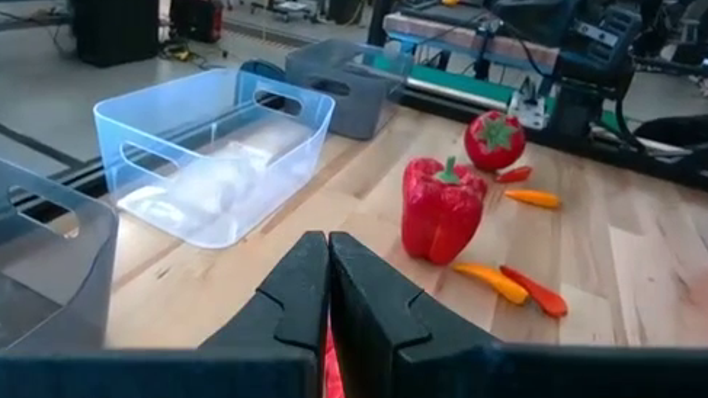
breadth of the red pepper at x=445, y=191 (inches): 2
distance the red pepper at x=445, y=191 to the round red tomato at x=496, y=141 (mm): 220
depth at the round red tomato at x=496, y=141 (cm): 53
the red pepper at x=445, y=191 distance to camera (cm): 35
